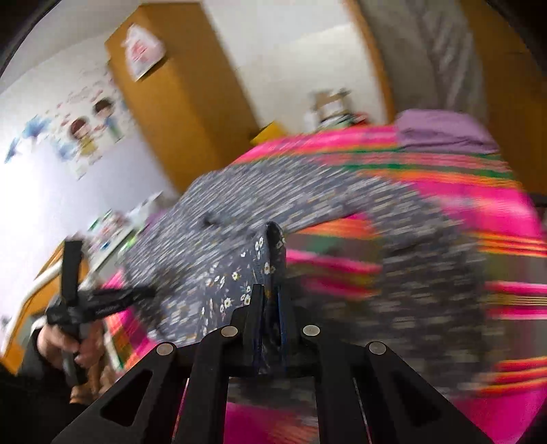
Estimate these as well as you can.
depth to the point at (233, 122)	52.4 in
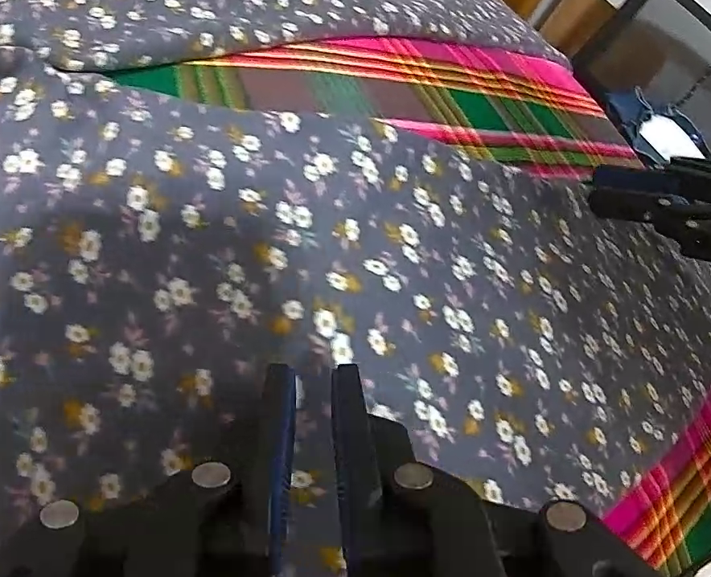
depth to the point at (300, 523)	4.7 in
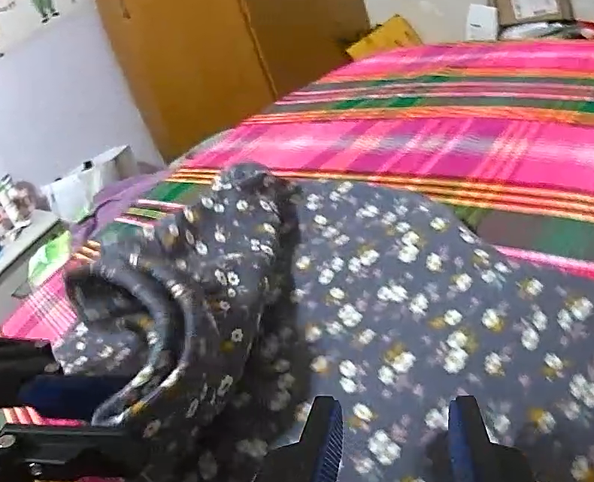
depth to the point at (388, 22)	56.6 in
